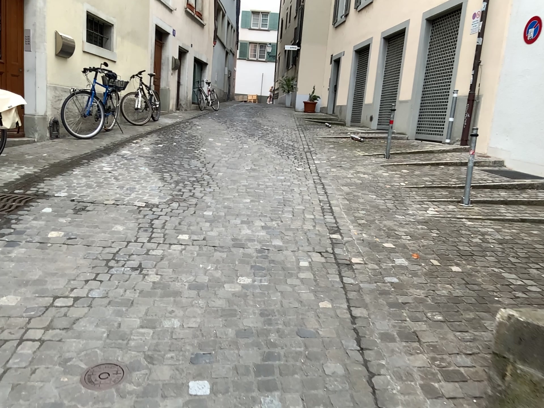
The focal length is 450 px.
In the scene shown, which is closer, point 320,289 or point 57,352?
point 57,352

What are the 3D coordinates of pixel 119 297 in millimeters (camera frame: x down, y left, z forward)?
(522, 831, 2531)

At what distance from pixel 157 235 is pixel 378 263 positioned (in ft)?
5.43

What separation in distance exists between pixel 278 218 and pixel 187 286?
1.50 metres

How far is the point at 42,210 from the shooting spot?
378 cm

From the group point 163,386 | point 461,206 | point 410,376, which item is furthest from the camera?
point 461,206

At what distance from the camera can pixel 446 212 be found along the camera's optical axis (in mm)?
4684

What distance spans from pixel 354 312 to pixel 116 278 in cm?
143

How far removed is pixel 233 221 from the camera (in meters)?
3.88

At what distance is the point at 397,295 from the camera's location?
279cm

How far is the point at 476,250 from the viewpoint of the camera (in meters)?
3.67

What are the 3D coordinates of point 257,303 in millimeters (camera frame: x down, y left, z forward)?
(566, 59, 2570)

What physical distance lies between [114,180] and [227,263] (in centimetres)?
230

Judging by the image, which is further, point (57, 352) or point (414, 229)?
point (414, 229)

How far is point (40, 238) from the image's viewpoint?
3.24 metres

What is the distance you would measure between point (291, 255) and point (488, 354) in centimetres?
155

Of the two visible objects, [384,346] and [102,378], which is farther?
[384,346]

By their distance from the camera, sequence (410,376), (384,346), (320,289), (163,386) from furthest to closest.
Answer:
(320,289) > (384,346) > (410,376) > (163,386)

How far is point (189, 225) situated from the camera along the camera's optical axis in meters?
3.70

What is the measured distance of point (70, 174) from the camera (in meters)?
4.89

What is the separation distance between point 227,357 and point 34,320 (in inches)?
39.6

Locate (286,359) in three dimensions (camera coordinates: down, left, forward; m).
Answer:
(0.72, -0.09, 2.10)

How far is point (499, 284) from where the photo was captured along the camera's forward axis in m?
3.06
